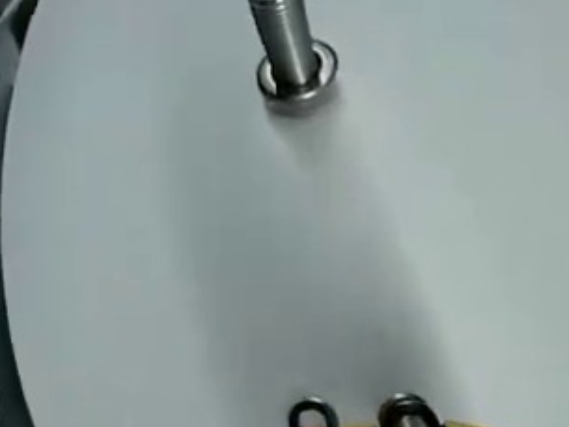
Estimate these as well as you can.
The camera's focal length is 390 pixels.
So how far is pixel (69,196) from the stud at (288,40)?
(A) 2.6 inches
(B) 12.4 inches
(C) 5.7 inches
C
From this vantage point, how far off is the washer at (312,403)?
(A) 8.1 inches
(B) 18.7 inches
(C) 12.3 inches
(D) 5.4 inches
D
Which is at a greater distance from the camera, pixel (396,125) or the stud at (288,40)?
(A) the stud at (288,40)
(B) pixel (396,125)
B
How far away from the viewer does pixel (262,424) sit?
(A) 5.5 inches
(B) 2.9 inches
A
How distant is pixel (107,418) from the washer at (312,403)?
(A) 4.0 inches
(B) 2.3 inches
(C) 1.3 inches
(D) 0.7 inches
A
